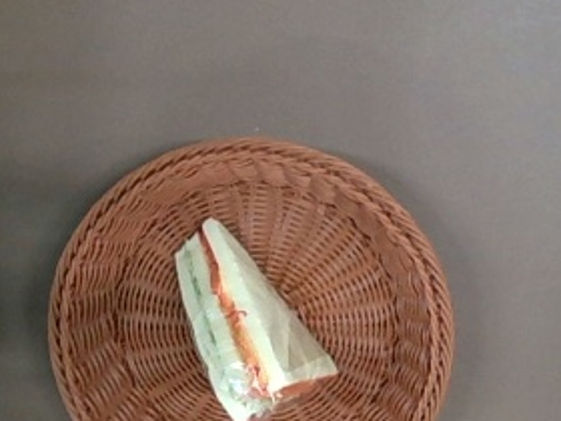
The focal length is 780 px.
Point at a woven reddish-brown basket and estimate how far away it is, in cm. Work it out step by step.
Pixel: (343, 251)
Endpoints: (51, 331), (451, 331)
Size in the image = 451 - 51 = 400 px
True size: about 28.7 cm
Distance = focal length * true size / size in the image = 780 * 28.7 / 400 = 56.0 cm
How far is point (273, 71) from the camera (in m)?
0.57
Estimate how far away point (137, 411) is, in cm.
60.4
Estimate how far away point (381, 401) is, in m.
0.60
